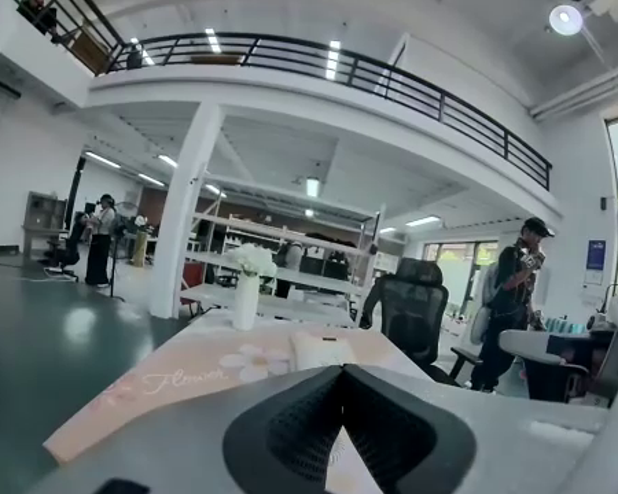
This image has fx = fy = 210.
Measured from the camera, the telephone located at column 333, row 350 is 46cm away.
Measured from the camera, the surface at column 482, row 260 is 359cm away.
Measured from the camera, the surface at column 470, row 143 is 189cm away.
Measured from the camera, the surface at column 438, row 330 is 115cm away.
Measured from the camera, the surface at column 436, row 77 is 231cm away.
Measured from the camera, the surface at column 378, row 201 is 440cm away.
